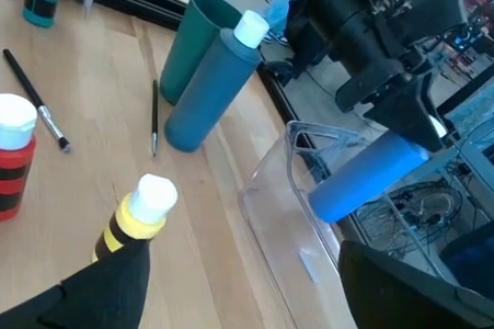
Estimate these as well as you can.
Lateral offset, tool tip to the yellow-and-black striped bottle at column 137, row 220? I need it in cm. 6 centimeters to the left, approximately.
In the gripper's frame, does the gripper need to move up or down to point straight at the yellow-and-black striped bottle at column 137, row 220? It's down.
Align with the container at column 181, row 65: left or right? For the container at column 181, row 65, it's left.
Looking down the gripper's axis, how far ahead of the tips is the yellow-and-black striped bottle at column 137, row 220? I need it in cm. 12 centimeters along the approach axis.
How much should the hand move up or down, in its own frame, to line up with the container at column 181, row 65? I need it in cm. The gripper should go 5 centimeters up.
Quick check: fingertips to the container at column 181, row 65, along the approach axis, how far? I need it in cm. Roughly 35 centimeters ahead of the tips.
